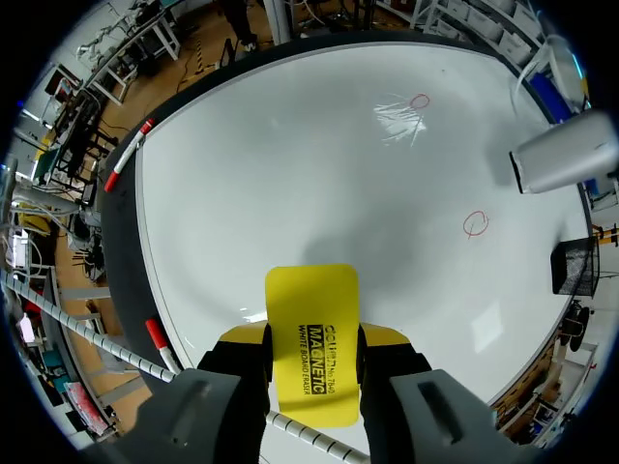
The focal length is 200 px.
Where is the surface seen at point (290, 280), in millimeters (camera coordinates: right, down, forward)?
(-12, 23, 103)

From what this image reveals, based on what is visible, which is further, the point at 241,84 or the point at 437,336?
the point at 241,84

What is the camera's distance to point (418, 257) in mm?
166

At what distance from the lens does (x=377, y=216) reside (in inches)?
6.80

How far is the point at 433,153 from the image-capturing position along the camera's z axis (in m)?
0.18

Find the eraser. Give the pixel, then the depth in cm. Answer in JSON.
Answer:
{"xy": [311, 309], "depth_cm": 9.9}

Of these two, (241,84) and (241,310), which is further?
(241,84)

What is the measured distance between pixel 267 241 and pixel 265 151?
0.09 m

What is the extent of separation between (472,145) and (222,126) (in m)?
0.30

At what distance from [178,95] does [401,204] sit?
0.38 meters

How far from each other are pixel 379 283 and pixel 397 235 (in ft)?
0.15

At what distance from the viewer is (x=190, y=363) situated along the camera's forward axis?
16.3 cm

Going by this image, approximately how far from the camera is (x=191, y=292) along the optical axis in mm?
173

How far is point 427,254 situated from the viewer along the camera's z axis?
0.543 feet

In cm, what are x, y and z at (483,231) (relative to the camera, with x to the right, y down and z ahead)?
(18.1, -0.6, 16.4)

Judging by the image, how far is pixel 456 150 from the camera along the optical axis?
177 millimetres

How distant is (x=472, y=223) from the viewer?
0.545ft

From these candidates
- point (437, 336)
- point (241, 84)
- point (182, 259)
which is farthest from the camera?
point (241, 84)
